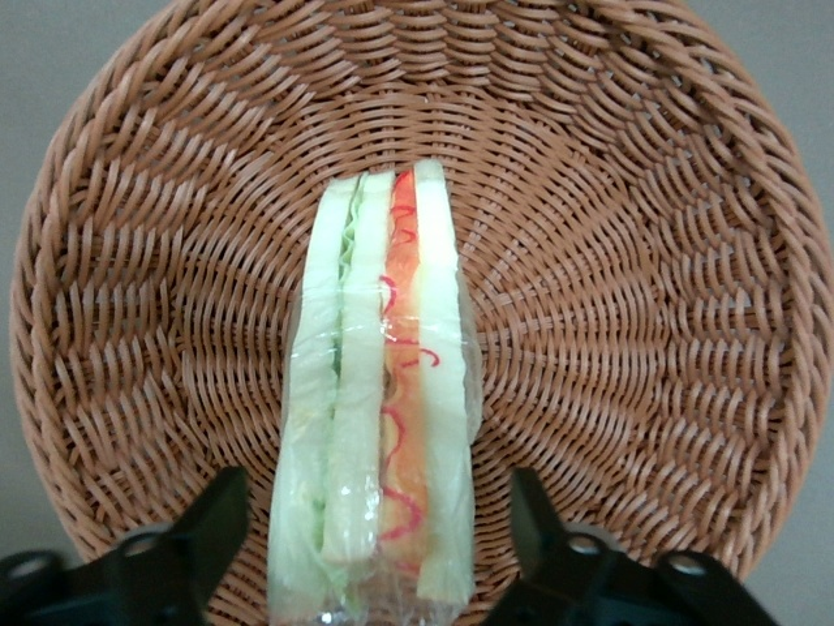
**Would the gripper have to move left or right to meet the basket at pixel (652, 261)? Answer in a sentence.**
To center on the basket at pixel (652, 261), the arm must translate right.

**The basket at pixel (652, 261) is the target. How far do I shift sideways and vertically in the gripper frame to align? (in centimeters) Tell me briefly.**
Shift 11 centimeters right and 7 centimeters up.

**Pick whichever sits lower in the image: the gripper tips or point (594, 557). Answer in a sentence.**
Point (594, 557) is lower in the image.

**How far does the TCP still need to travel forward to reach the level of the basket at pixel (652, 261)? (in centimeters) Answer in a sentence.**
Along the tool axis, the basket at pixel (652, 261) sits beyond the tool tip by 7 centimeters.

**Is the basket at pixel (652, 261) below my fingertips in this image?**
No.

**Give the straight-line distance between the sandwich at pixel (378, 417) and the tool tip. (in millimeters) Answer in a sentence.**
The straight-line distance between the gripper tips and the sandwich at pixel (378, 417) is 43 millimeters.

